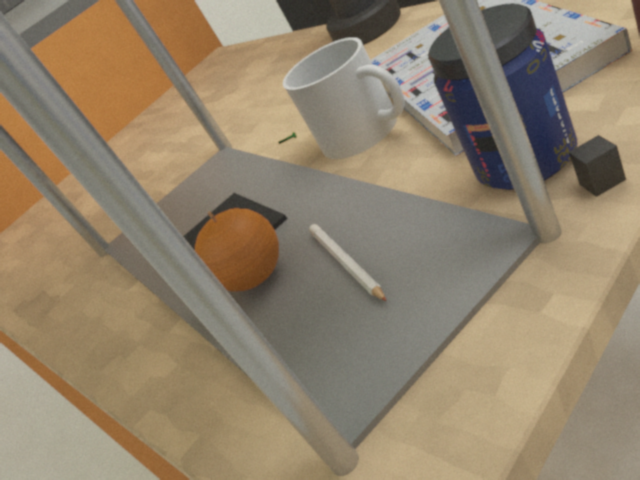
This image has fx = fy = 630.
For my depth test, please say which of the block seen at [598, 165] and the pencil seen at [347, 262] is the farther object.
The pencil.
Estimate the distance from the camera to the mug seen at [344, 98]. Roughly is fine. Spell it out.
Fifty-seven centimetres.
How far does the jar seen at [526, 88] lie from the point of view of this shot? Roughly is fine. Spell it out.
Forty centimetres.
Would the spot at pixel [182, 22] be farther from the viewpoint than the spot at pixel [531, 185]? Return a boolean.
True
